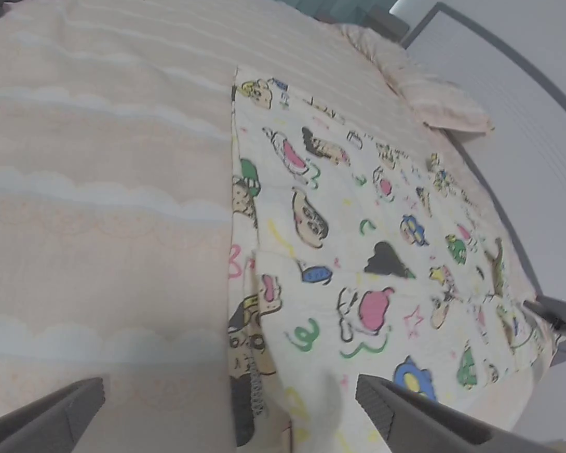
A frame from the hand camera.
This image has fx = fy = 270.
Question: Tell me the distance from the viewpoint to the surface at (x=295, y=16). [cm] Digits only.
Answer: 82.1

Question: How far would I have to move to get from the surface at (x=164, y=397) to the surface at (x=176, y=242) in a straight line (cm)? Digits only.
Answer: 7.5

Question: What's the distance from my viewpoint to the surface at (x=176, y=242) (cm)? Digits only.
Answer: 13.0

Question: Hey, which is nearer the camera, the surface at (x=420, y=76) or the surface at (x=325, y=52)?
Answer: surface at (x=325, y=52)

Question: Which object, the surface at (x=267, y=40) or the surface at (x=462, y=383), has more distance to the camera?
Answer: surface at (x=267, y=40)

